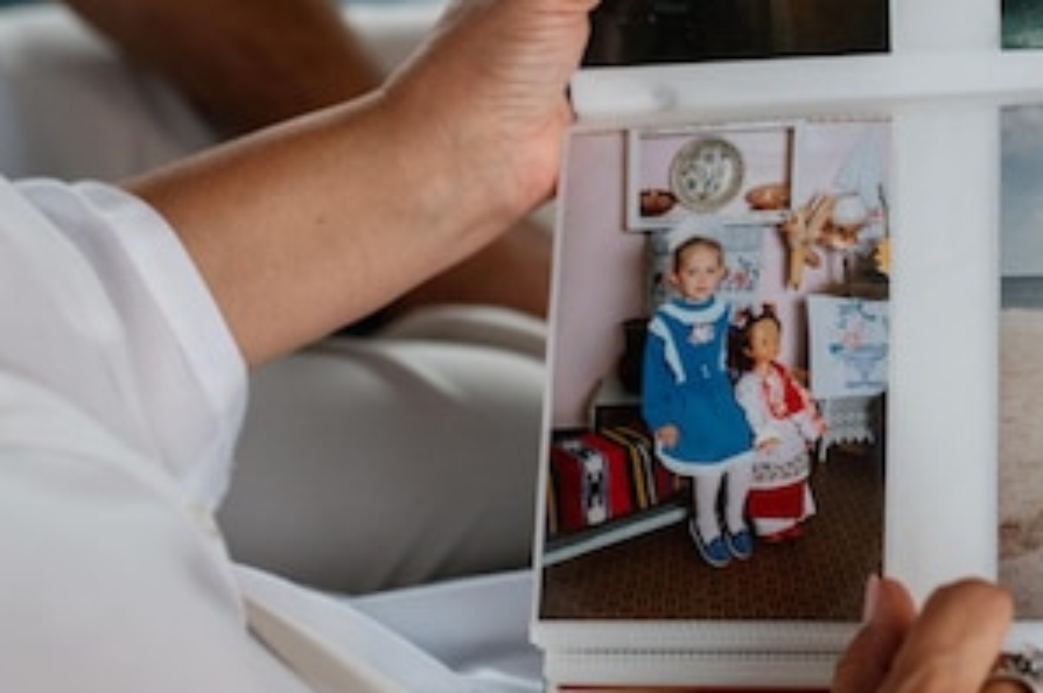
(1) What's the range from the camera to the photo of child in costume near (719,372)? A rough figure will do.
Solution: 94 cm.
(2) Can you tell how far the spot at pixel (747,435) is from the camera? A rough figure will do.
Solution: 94 cm.
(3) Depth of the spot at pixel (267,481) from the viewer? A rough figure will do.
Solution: 111 cm.
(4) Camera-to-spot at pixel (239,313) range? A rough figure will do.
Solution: 97 cm.
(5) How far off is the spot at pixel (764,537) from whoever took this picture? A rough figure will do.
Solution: 93 cm.
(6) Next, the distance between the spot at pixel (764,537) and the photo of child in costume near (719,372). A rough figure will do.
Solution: 5 cm.
